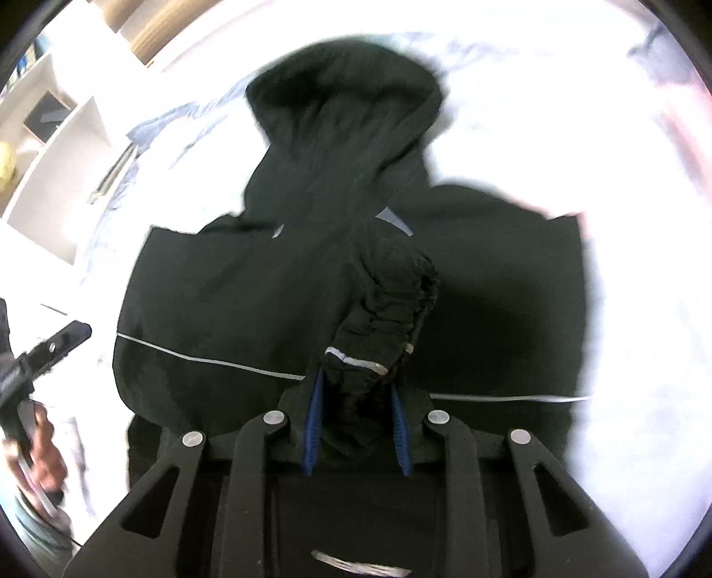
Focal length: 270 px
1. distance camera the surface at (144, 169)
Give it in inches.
Looking through the camera, the surface at (144, 169) is about 27.9 inches away.
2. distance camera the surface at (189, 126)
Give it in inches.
Looking through the camera, the surface at (189, 126) is about 25.0 inches away.
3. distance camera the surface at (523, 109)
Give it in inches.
Looking through the camera, the surface at (523, 109) is about 10.5 inches away.
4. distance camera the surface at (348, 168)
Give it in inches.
Looking through the camera, the surface at (348, 168) is about 10.8 inches away.
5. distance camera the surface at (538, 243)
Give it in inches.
Looking through the camera, the surface at (538, 243) is about 7.9 inches away.
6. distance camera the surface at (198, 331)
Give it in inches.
Looking through the camera, the surface at (198, 331) is about 10.3 inches away.
